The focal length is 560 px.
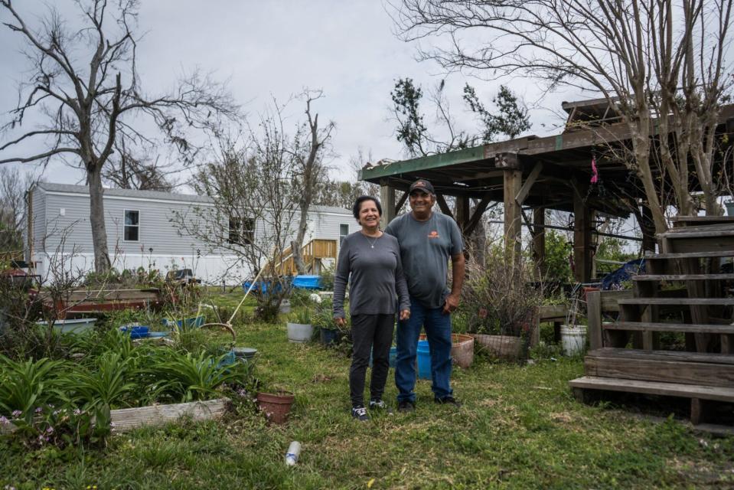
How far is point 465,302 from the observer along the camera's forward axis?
6.53 metres

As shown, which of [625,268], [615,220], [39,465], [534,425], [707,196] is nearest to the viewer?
[39,465]

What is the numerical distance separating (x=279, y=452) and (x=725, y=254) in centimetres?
381

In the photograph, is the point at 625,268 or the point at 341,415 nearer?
the point at 341,415

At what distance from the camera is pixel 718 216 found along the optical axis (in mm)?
5266

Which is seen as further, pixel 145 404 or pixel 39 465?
pixel 145 404

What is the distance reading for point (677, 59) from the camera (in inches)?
211

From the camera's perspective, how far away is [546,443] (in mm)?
3338

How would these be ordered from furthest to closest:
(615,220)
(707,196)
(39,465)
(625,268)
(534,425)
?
1. (615,220)
2. (625,268)
3. (707,196)
4. (534,425)
5. (39,465)

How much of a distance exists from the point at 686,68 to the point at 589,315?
276 centimetres

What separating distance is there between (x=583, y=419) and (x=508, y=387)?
3.50ft

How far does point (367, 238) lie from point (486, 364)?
8.04 ft

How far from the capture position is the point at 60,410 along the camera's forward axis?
3.22 metres

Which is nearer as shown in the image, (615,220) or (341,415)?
(341,415)

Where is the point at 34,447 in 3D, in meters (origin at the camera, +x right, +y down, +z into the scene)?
(-1.83, 1.12, 3.08)

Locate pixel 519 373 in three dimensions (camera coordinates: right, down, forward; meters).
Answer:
(1.47, 1.24, 5.39)

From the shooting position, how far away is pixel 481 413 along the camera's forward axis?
12.8 feet

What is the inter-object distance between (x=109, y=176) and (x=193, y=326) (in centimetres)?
3226

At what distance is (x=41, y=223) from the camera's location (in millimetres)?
20312

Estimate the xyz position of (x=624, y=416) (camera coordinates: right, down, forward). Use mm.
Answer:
(1783, 1188, 3855)

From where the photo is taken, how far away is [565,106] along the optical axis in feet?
34.3

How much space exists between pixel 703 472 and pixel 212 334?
183 inches

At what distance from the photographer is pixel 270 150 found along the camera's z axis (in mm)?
10203
